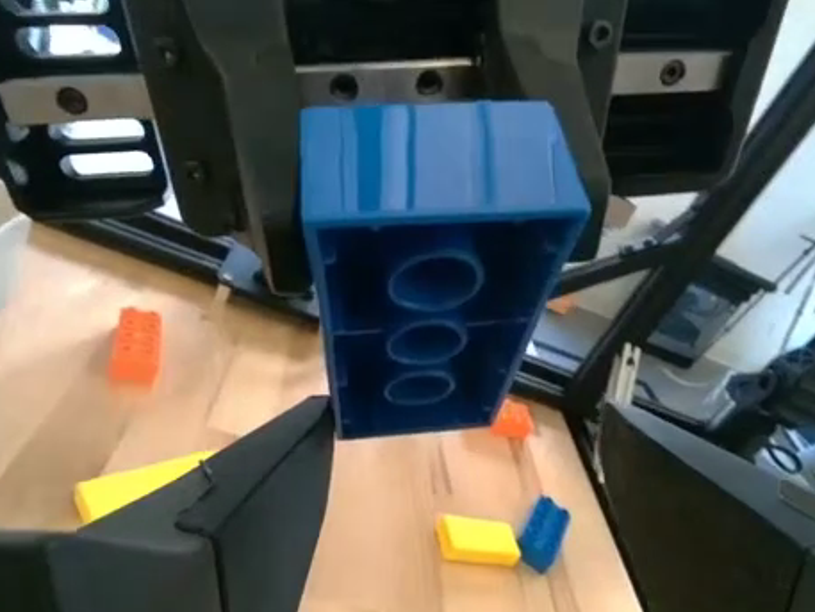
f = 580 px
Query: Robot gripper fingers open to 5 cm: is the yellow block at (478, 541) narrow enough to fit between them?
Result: yep
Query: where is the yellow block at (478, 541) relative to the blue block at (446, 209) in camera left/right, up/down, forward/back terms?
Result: right: 4.8 cm; down: 18.0 cm; forward: 36.8 cm
